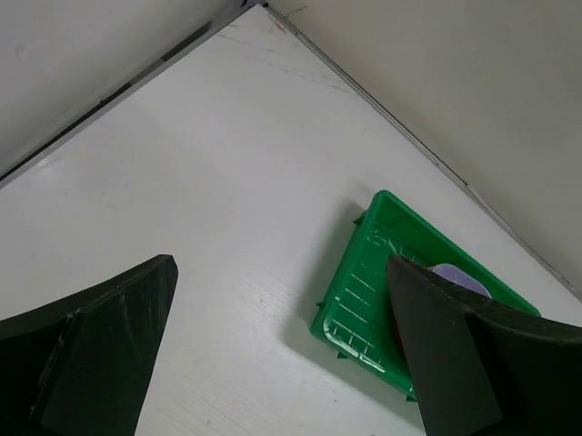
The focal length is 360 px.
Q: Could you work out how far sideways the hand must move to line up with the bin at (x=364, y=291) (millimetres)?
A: Estimate: 111 mm right.
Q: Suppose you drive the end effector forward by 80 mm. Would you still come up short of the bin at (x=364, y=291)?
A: yes
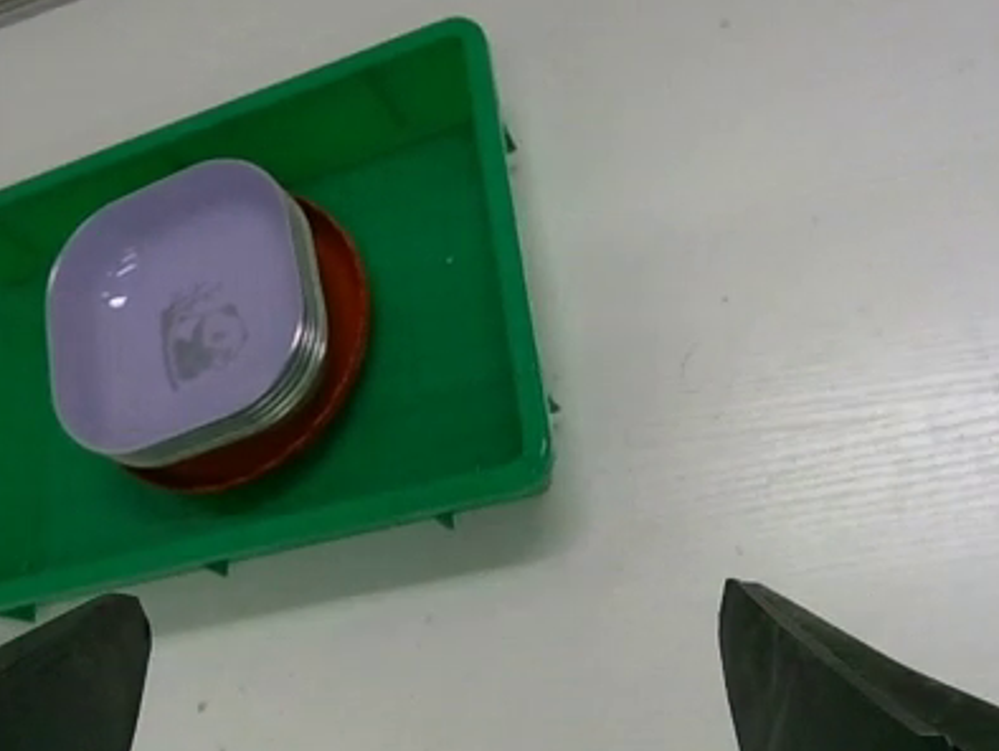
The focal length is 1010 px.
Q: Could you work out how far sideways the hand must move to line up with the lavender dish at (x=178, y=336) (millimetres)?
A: Estimate: 145 mm left.
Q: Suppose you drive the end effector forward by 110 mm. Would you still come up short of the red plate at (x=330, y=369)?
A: yes
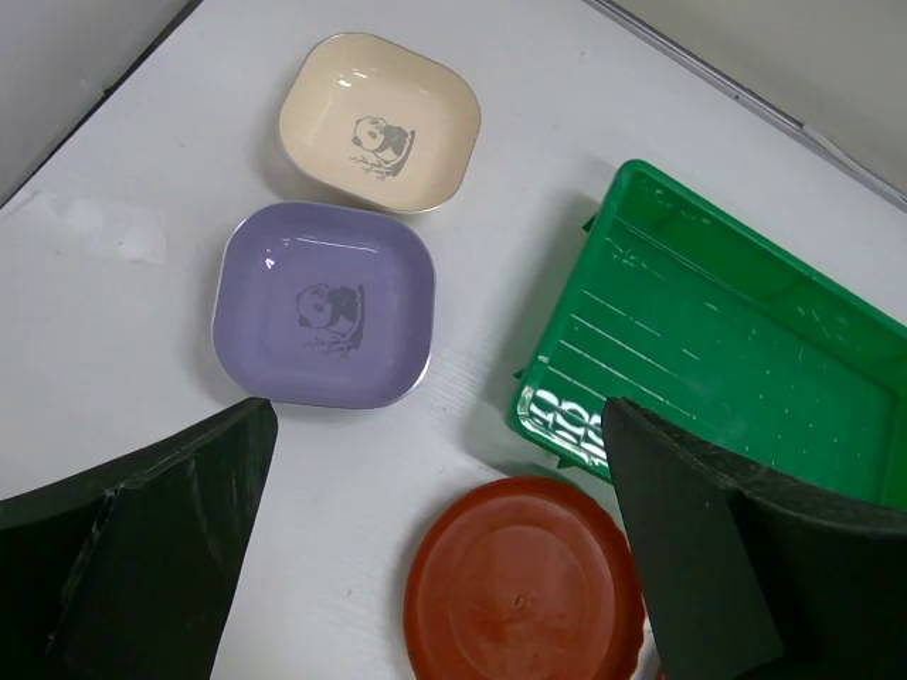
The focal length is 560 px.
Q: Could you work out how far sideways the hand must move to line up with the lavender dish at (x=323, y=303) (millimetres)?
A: Estimate: 91 mm left.
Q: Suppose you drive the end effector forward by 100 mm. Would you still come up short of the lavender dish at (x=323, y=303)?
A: yes
